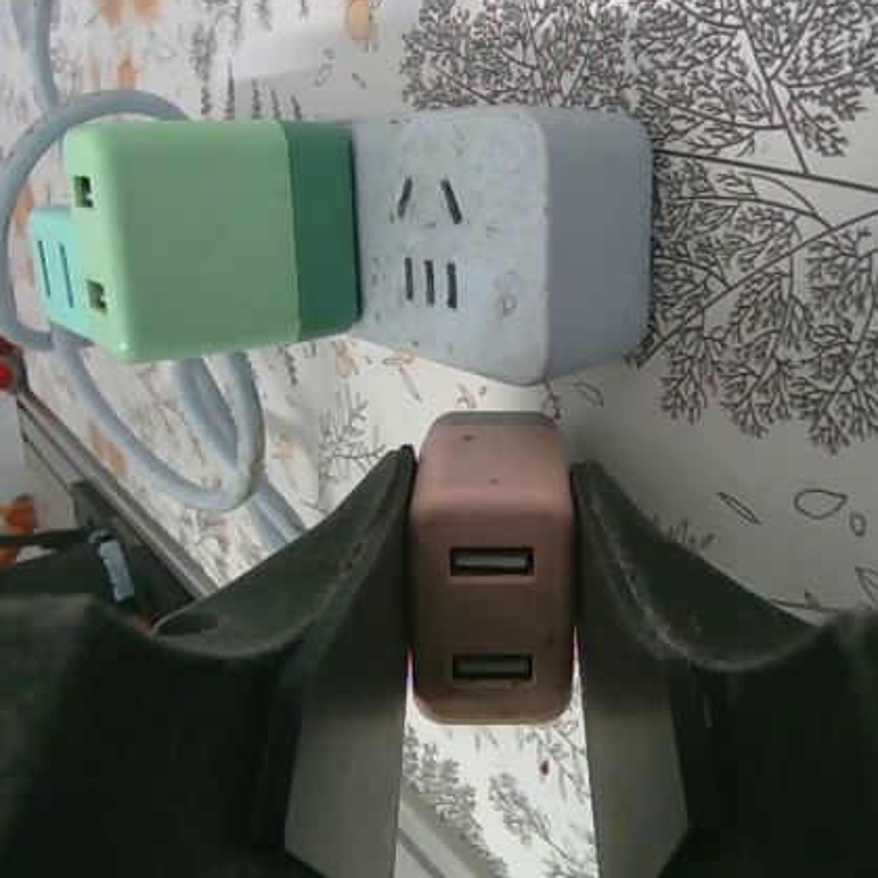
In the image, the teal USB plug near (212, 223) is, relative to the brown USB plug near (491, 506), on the left.
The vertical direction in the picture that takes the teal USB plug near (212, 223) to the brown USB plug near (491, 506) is down.
